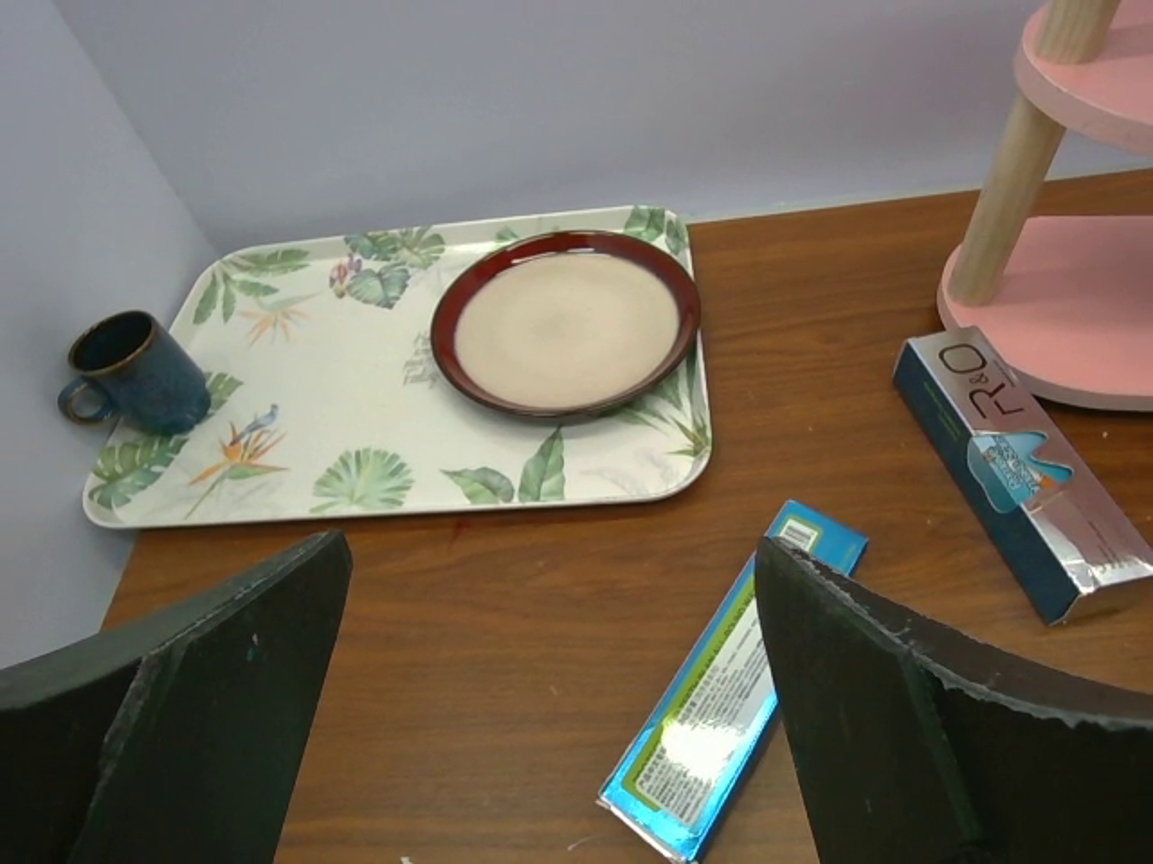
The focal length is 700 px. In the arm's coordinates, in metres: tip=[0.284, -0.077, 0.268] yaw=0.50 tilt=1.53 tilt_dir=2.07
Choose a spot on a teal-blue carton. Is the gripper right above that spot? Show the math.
Teal-blue carton: pixel (671, 787)
Spot straight below the gripper: (632, 796)
Gap right in the image ≈ 0.018 m
Gap up in the image ≈ 0.003 m
Image right, in the arm's axes = (cos(yaw), sin(yaw)) = (cos(0.50), sin(0.50)) = (0.878, 0.479)
Image up, in the arm's axes = (-sin(yaw), cos(yaw)) = (-0.479, 0.878)
Move = gap right × image right + gap up × image up = 0.018 × (0.878, 0.479) + 0.003 × (-0.479, 0.878) = (0.014, 0.011) m
Goal = tip + move = (0.284, -0.077) + (0.014, 0.011) = (0.298, -0.066) m
Distance to move = √(0.014² + 0.011²) = 0.018 m
Lined up (within 0.02 m)? 0.018 < 0.02, so yes
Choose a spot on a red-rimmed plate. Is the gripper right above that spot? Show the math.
Red-rimmed plate: pixel (566, 323)
Spot straight below the gripper: (632, 796)
Gap right in the image ≈ -0.035 m
Gap up in the image ≈ 0.337 m
Image right, in the arm's axes = (cos(yaw), sin(yaw)) = (cos(0.50), sin(0.50)) = (0.878, 0.479)
Image up, in the arm's axes = (-sin(yaw), cos(yaw)) = (-0.479, 0.878)
Move = gap right × image right + gap up × image up = -0.035 × (0.878, 0.479) + 0.337 × (-0.479, 0.878) = (-0.192, 0.279) m
Goal = tip + move = (0.284, -0.077) + (-0.192, 0.279) = (0.092, 0.202) m
Distance to move = √((-0.192)² + 0.279²) = 0.339 m
Lined up (within 0.02 m)? 0.339 ≥ 0.02, so no
